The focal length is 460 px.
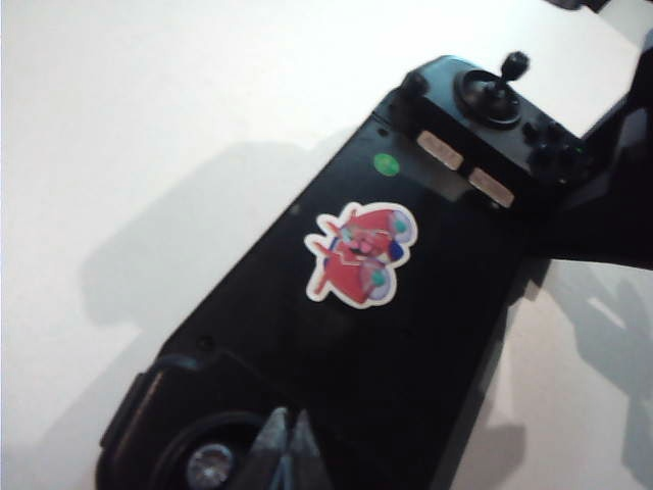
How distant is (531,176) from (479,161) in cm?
2.0

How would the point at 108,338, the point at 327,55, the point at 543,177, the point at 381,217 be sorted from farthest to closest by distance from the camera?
the point at 327,55, the point at 543,177, the point at 381,217, the point at 108,338

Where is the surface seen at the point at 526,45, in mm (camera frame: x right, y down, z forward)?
(124, -130, 300)

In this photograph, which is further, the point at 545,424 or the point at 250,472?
the point at 545,424

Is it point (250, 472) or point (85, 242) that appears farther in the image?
point (85, 242)

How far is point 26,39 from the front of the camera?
0.561ft

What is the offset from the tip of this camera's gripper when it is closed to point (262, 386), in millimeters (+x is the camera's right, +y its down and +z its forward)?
(-9, -2, 24)

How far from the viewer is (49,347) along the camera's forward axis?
0.133 m

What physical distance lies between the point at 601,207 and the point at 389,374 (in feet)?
0.320

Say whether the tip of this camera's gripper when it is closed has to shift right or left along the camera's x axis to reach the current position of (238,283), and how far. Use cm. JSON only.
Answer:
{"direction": "left", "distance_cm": 1.9}

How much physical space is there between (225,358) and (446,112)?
0.417 ft

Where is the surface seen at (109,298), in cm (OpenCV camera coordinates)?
(-7.0, 1.6, 14.4)

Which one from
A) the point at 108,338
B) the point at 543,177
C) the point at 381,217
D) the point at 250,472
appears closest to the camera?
the point at 250,472

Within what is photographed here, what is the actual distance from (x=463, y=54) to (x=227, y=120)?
15.6cm

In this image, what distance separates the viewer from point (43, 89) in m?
0.165

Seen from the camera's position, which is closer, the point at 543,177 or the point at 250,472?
the point at 250,472

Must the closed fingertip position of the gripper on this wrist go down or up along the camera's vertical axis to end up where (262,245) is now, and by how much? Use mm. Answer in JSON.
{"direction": "up", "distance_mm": 38}

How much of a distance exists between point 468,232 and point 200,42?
0.457ft

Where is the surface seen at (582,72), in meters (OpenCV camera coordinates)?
(0.165, -0.116, 0.311)

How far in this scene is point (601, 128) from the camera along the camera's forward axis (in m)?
0.203

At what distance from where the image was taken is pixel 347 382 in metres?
0.129

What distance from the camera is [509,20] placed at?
306mm

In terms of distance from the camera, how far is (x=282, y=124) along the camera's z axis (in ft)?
0.653

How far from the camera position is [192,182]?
6.75 inches

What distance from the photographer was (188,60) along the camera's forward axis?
7.67 inches

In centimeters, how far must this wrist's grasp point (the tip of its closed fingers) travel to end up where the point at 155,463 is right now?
3.1

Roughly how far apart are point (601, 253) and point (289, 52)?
15.9 centimetres
